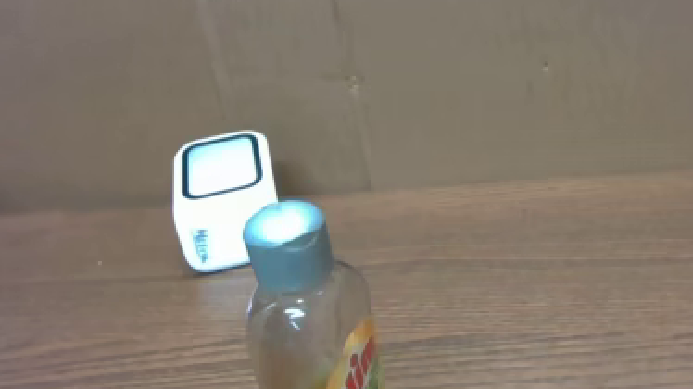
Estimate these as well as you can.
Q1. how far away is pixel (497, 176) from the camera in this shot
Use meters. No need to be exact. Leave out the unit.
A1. 0.61

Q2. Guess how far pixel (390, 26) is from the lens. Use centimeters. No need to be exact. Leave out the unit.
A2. 58

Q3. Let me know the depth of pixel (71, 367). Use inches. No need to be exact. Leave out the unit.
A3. 18

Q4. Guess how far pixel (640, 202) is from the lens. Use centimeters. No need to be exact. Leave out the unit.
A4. 51

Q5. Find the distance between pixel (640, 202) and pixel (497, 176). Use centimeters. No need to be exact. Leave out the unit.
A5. 15

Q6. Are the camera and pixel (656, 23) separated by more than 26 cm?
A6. yep

